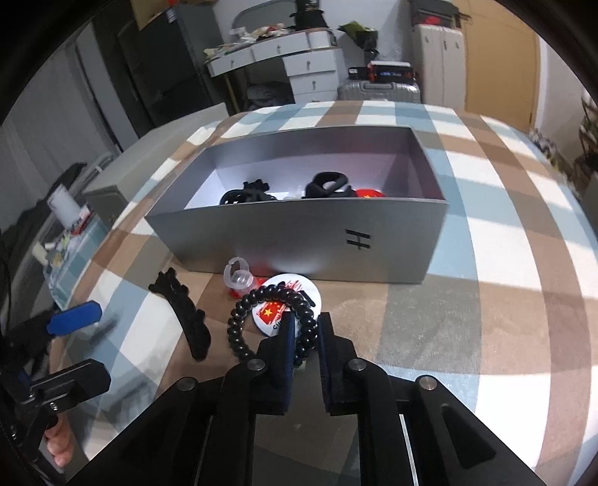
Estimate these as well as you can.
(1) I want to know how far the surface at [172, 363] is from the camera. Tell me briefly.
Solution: That's 127 millimetres.
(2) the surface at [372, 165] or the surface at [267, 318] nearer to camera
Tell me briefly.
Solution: The surface at [267, 318], it seems.
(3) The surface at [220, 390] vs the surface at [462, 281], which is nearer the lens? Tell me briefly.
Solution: The surface at [220, 390] sits closer.
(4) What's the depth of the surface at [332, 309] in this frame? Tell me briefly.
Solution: About 133 millimetres from the camera.
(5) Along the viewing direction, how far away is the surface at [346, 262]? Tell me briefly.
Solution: Roughly 126 millimetres.
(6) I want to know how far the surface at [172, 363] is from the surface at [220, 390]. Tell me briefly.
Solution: 89 millimetres or so.
